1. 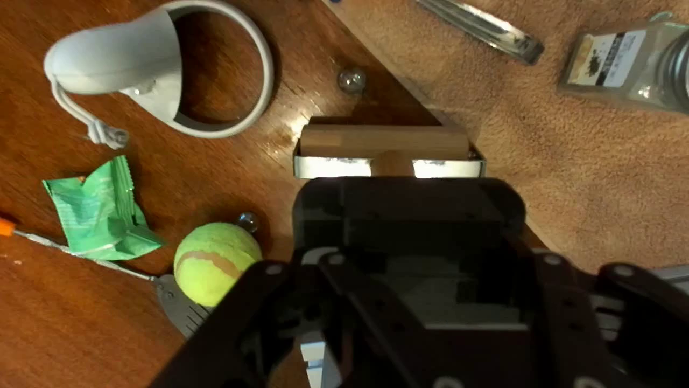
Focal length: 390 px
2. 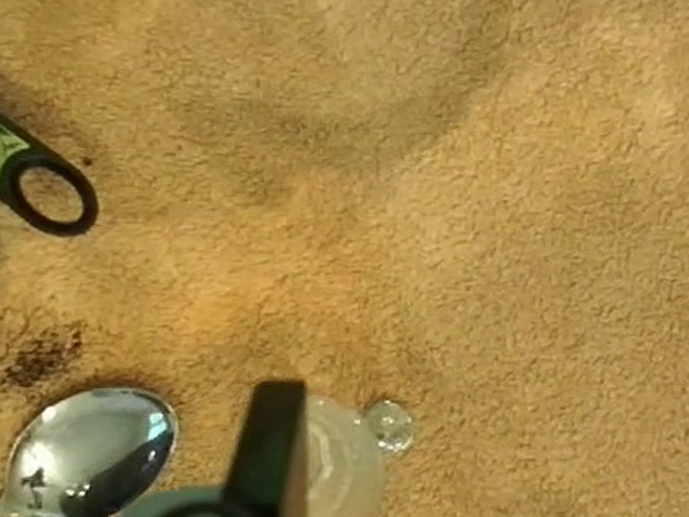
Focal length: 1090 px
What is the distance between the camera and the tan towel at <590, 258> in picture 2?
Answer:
41.8 cm
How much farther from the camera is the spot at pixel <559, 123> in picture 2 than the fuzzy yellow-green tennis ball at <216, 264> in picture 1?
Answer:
14.7 cm
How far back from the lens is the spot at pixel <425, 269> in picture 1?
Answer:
14.1 cm
